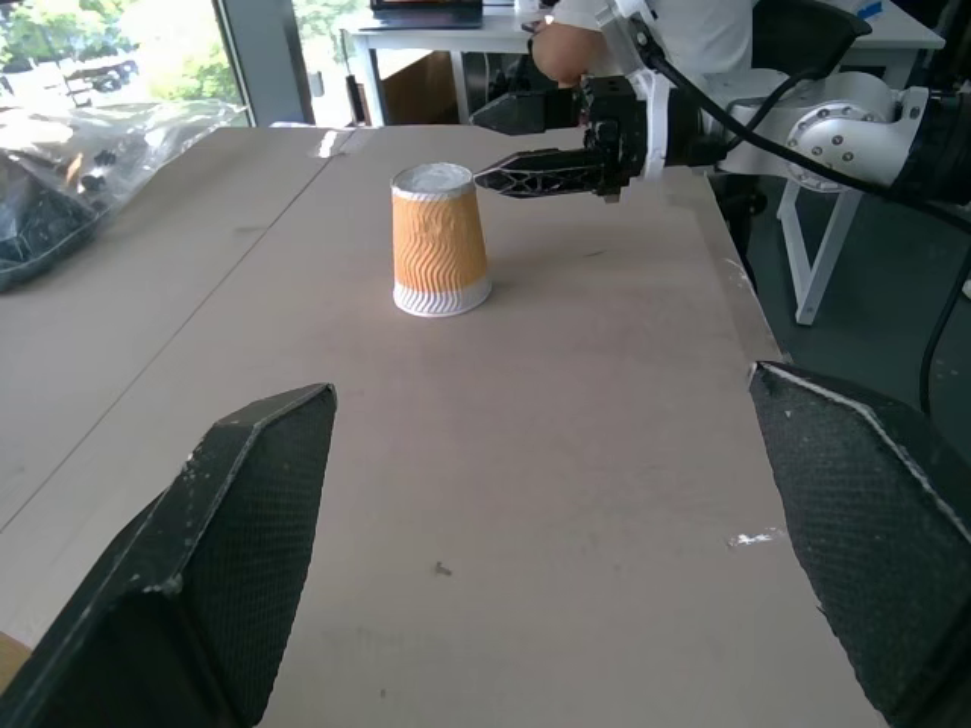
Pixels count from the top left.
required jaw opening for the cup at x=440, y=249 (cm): 5.6
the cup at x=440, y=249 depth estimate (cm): 37.8
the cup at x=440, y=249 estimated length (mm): 99
